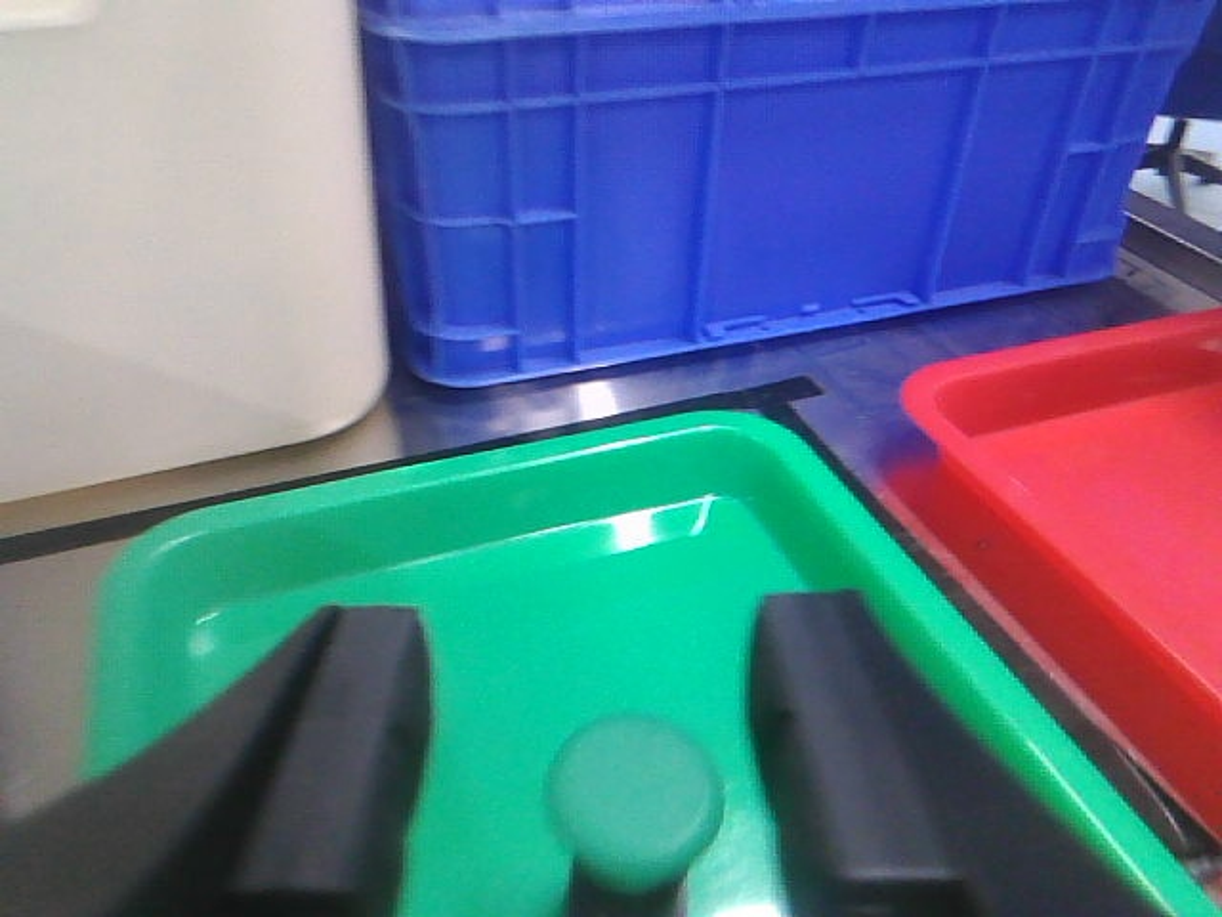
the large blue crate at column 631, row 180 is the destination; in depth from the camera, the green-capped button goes farther
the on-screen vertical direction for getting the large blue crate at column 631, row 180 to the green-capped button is down
